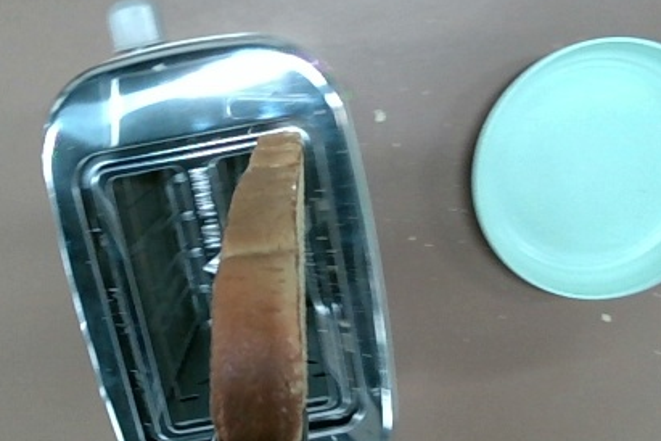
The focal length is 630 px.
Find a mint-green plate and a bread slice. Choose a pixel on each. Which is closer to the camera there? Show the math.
Mint-green plate: at (605, 176), depth ≈ 48.0 cm
Bread slice: at (258, 314), depth ≈ 13.1 cm
Compare the depths: 13.1 < 48.0
Answer: bread slice
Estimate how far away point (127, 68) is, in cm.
28.7
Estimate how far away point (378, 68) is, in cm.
46.6
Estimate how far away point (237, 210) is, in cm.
16.1
